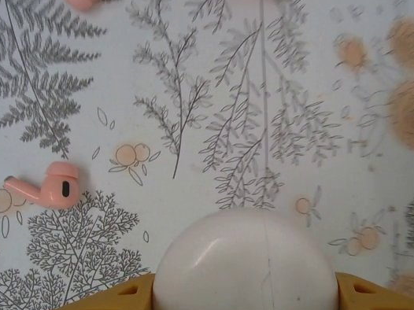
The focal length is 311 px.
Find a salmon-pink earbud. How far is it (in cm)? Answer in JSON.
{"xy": [47, 186], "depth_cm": 13.4}
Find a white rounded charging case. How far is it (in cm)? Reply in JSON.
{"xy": [246, 285], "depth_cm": 7.3}
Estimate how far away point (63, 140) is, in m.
0.148
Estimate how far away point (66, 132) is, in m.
0.148
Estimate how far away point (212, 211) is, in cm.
15.9
